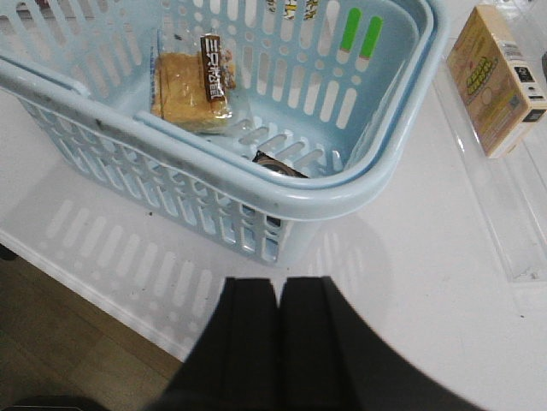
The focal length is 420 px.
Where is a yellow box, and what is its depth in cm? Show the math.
Location: (495, 81)
Endpoints: (460, 96), (526, 60)
Size in the image = √((526 − 460)² + (96 − 60)²) = 75 px
True size ≈ 8.6 cm
Depth = focal length × true size / size in the image = 420 × 8.6 / 75 = 48.2 cm
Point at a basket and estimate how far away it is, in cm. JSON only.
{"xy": [283, 192], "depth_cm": 21.3}
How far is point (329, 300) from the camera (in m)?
0.100
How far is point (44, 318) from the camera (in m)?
1.141
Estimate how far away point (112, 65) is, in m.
0.453
